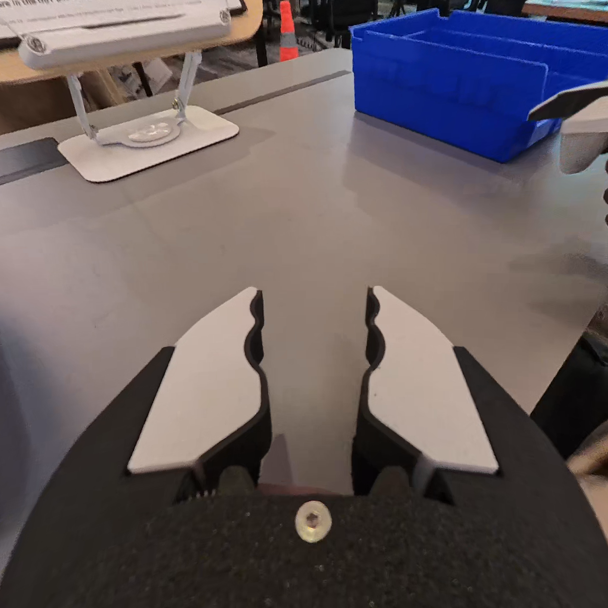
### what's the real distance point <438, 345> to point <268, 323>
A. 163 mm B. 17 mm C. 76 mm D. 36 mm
A

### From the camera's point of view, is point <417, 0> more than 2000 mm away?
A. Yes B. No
A

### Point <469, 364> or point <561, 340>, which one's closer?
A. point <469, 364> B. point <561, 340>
A

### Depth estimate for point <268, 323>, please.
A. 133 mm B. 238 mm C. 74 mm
B

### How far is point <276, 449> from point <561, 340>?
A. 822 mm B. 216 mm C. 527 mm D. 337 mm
B

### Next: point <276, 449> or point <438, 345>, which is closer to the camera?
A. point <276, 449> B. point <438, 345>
B

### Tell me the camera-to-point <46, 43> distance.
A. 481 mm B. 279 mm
B

